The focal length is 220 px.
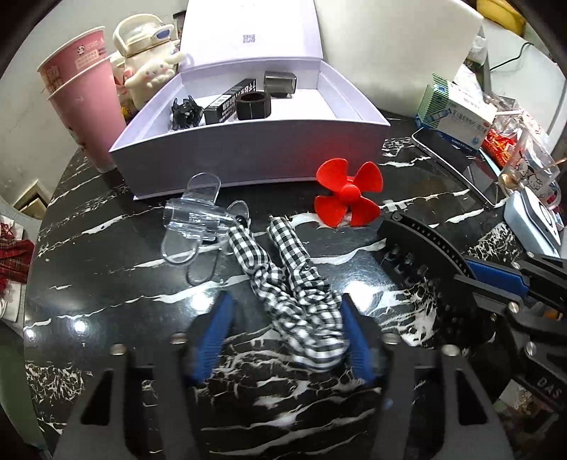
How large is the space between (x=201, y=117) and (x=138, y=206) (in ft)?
0.418

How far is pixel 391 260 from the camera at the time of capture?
0.459 ft

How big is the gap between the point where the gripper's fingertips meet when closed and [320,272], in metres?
0.029

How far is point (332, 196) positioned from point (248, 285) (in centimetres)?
8.2

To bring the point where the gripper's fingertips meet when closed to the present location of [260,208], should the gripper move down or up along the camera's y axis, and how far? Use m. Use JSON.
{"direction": "up", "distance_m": 0.058}

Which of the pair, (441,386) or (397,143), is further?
(397,143)

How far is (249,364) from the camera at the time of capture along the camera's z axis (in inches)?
4.17

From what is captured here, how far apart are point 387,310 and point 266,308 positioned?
0.076 meters

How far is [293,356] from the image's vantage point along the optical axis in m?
0.105

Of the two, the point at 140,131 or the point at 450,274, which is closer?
the point at 450,274

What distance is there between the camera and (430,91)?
0.201 m

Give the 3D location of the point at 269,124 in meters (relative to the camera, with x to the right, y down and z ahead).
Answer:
(-0.009, -0.076, 0.130)

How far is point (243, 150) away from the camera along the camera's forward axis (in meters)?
0.145

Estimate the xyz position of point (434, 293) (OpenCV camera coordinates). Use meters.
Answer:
(0.110, 0.039, 0.125)

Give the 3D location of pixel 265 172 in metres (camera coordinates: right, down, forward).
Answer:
(-0.013, -0.053, 0.166)

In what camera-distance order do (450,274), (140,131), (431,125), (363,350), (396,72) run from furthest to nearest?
(431,125) → (396,72) → (140,131) → (450,274) → (363,350)

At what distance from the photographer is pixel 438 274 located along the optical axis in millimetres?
107

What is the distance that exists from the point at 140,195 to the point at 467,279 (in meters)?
0.254

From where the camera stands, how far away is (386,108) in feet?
0.869

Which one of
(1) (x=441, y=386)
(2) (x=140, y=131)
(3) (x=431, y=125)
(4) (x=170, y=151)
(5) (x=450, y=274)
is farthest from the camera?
(3) (x=431, y=125)

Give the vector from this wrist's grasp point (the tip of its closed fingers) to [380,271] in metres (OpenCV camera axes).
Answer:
(0.067, -0.013, 0.005)

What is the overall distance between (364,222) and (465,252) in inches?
4.19

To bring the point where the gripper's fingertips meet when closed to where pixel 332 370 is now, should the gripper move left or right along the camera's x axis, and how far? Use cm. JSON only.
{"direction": "right", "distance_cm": 2.8}

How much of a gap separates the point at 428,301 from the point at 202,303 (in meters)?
0.152

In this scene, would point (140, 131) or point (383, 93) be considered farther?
point (383, 93)

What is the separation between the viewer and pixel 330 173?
13.9 centimetres

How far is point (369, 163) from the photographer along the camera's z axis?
5.12 inches
